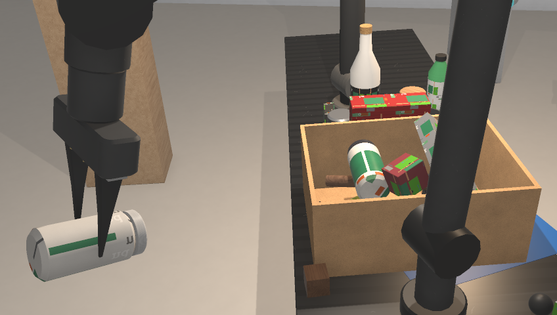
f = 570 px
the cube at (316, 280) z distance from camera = 1.010 m
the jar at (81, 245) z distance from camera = 0.630 m
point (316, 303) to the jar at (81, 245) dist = 0.510 m
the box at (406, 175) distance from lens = 1.040 m
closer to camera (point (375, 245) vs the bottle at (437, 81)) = point (375, 245)
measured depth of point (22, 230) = 2.293 m
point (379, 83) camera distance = 1.438 m
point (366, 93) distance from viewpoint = 1.429 m
